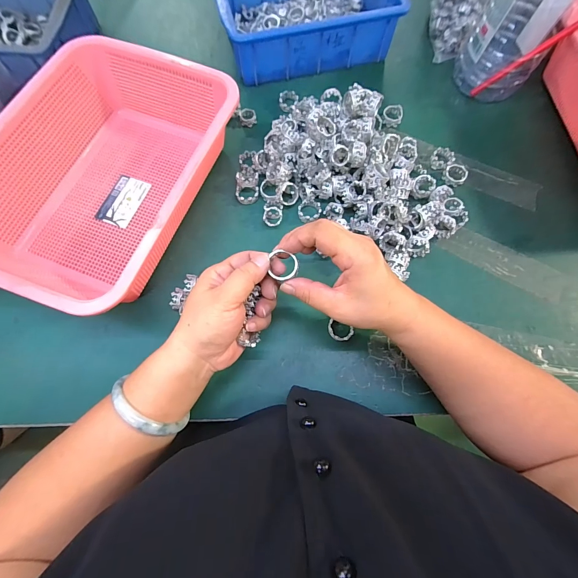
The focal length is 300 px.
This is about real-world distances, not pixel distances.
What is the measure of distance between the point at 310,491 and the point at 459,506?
8.2 cm

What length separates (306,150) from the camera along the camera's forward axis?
0.356m

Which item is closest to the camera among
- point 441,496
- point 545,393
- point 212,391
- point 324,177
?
point 441,496

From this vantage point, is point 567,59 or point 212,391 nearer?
point 212,391

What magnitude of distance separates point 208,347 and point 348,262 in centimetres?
12.9

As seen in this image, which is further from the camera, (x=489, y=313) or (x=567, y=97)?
(x=567, y=97)

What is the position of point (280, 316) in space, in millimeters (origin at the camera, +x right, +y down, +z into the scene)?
(-9, 30, 338)

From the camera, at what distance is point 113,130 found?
41.0 centimetres

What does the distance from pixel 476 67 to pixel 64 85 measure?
54.4cm

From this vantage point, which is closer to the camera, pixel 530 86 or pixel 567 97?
pixel 567 97

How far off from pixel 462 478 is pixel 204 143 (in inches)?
13.78

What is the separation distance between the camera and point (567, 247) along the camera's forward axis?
365 millimetres

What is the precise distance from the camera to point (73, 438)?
231 millimetres

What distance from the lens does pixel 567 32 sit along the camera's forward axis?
357mm

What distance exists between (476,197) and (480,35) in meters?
0.214

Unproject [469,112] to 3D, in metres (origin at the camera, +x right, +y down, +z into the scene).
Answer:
(0.256, -0.250, 0.429)

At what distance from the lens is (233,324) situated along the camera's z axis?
0.243 metres

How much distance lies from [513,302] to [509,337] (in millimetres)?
41

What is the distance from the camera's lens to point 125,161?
397 mm

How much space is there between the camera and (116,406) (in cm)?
23.4

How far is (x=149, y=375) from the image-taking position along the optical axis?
0.240 metres

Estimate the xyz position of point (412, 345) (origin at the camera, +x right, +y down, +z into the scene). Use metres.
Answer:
(0.106, 0.048, 0.259)

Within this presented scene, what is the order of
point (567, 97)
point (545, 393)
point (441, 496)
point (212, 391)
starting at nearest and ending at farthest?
point (441, 496) < point (545, 393) < point (212, 391) < point (567, 97)
